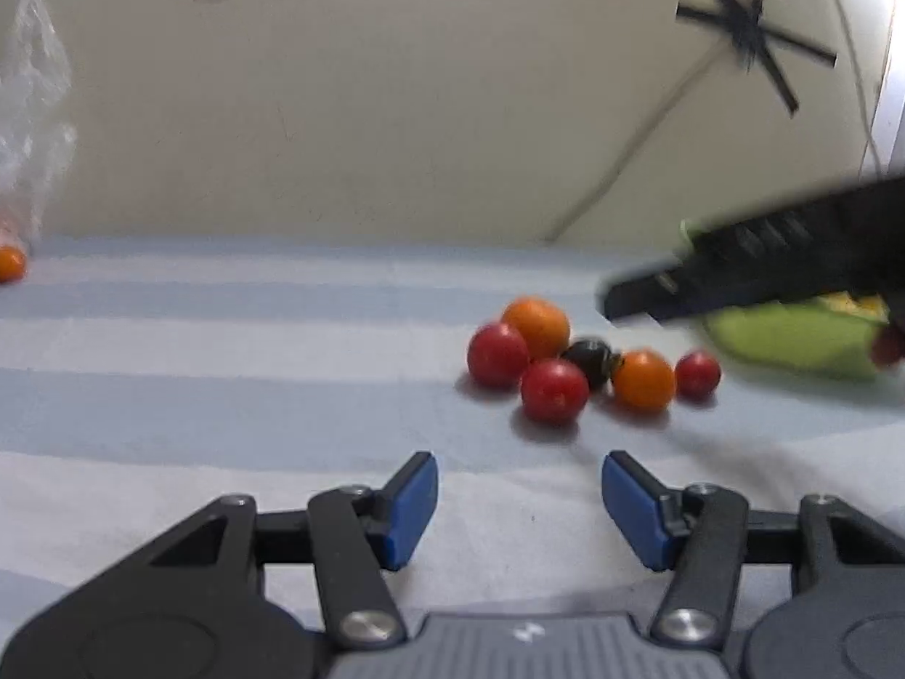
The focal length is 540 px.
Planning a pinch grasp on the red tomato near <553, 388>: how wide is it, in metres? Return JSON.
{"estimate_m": 0.029}
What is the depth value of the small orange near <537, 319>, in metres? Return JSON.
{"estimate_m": 0.270}
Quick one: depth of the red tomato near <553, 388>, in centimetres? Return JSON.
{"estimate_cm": 22.5}
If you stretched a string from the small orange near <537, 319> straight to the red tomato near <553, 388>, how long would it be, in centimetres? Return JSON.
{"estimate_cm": 5.4}
